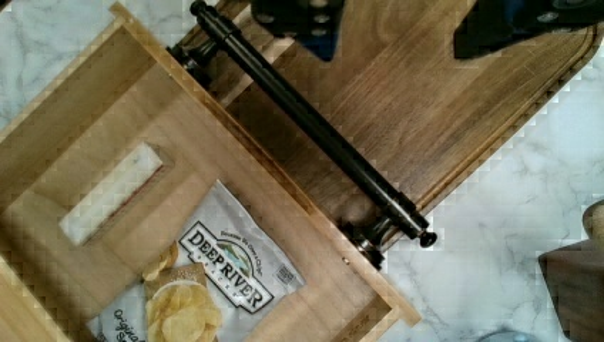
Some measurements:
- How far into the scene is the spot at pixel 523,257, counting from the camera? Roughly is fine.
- I'd say 0.43 meters.
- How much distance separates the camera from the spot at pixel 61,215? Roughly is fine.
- Looks like 0.45 meters.
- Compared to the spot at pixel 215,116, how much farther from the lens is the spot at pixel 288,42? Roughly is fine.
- My estimate is 0.10 meters.
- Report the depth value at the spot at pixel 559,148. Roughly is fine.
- Roughly 0.43 meters from the viewpoint.
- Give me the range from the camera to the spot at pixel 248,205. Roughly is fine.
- Maybe 0.44 meters.
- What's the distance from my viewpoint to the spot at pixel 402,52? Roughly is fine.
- Approximately 0.45 meters.
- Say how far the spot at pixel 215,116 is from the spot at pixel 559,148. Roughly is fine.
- About 0.33 meters.
